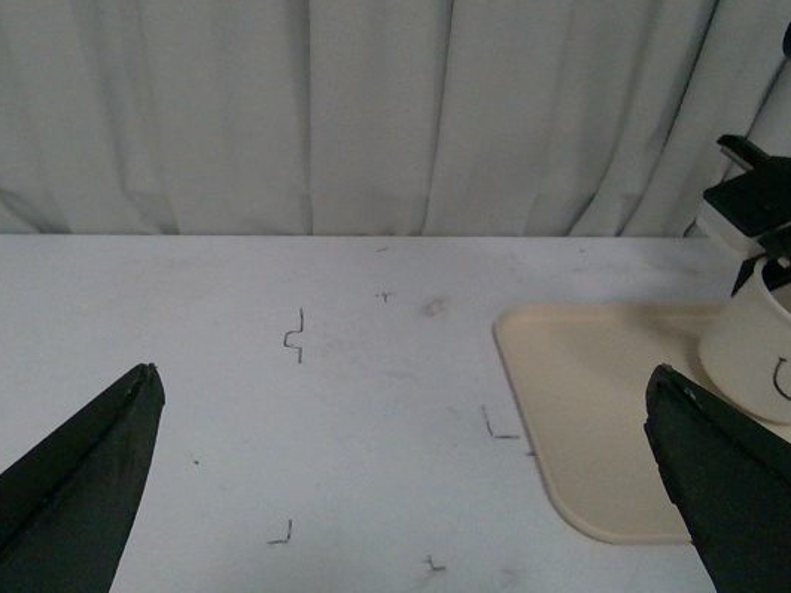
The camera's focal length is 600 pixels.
How far forward along the gripper's axis does the mug sit relative to the gripper's fingertips? (in inches) Use a full sentence. The forward distance from the fingertips along the tool axis to the mug is 8.8 inches.
Compute the lateral displacement of the mug from the center of the fingertips. (in inches) Use a full sentence. Laterally, the mug lies away from the gripper tips by 10.6 inches right.
